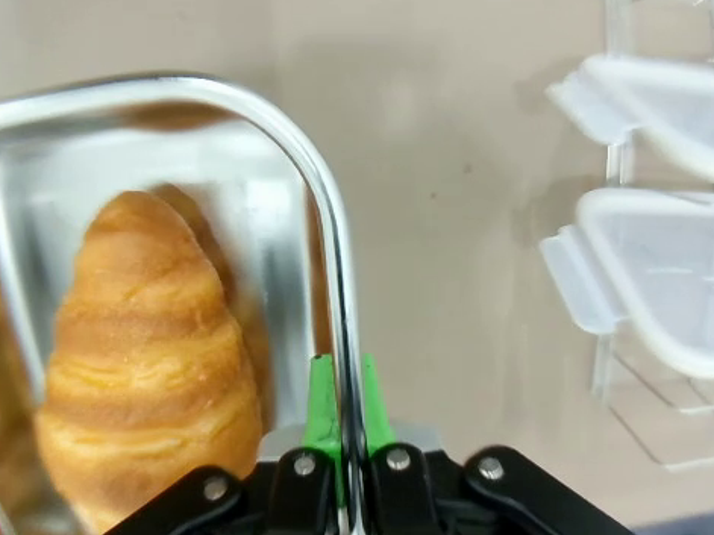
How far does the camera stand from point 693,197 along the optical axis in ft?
1.049

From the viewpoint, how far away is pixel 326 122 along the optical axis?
1.033 ft

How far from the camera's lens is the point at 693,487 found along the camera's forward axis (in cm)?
39.2

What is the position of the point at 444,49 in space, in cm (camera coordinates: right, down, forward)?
(5.2, -12.7, 30.3)

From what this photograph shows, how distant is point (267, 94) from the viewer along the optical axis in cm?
31.0

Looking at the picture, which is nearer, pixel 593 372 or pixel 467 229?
pixel 467 229

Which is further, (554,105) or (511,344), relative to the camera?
(511,344)

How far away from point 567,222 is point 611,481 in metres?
0.218

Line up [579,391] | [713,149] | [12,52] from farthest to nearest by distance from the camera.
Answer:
[579,391], [12,52], [713,149]

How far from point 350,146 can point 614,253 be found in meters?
0.160

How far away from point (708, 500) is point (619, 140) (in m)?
0.395

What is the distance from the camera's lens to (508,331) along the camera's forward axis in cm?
35.0

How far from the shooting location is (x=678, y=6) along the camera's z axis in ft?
0.956

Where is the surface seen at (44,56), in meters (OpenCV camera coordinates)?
(-0.201, -0.137, 0.300)

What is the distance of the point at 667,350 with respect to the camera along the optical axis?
196 mm

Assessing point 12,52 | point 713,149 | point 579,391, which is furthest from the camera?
point 579,391

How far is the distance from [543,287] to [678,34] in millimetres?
194

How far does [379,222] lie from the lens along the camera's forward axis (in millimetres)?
331

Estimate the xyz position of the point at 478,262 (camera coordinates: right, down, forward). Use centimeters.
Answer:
(7.5, -0.3, 33.7)

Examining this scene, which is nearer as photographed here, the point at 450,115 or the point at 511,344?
the point at 450,115

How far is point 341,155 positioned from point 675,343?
0.684 feet

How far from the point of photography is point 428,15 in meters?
0.298

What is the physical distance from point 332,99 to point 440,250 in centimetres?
11.2
